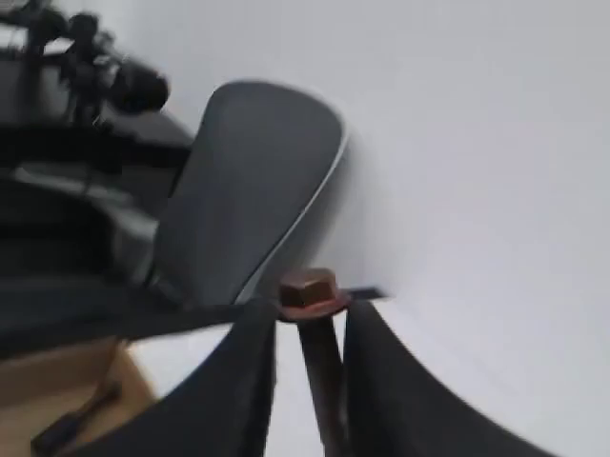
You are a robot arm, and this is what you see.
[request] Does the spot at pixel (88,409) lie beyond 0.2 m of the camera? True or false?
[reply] true
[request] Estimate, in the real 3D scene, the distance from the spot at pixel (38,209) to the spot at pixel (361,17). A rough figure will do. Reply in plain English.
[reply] About 1.81 m.
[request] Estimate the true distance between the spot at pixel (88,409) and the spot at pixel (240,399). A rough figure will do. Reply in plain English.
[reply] 0.40 m
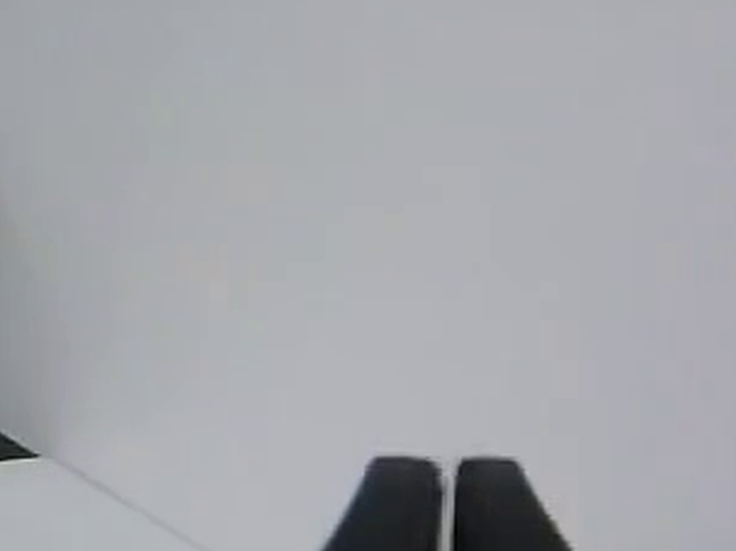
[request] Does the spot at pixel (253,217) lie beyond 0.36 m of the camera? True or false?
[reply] true
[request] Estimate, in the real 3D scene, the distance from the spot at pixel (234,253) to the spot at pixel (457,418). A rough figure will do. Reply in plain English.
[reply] About 0.17 m.
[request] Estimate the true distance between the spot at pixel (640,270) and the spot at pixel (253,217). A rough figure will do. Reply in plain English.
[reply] 0.24 m
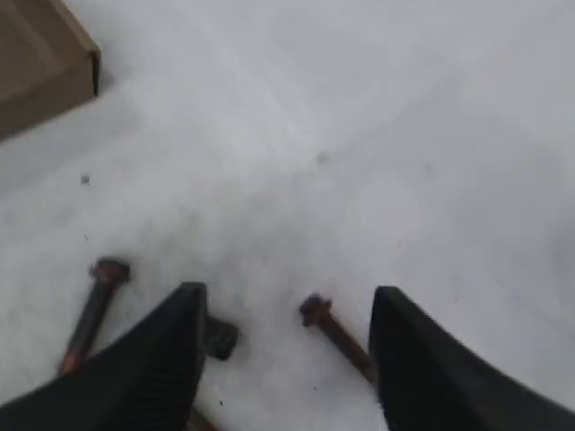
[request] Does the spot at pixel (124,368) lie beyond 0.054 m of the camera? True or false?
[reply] true
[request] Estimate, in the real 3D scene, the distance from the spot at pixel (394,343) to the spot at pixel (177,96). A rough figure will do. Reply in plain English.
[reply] About 0.22 m.
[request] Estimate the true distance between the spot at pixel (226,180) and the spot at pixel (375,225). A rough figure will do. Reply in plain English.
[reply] 0.10 m
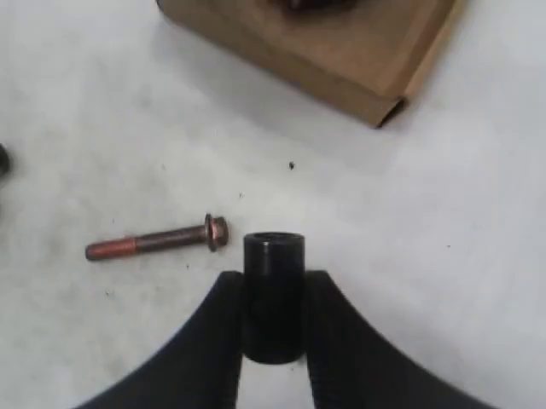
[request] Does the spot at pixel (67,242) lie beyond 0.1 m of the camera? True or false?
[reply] true
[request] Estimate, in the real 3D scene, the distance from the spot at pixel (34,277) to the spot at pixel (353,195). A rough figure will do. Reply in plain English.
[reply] About 0.18 m.
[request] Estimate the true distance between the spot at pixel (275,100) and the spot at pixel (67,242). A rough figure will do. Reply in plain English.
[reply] 0.14 m
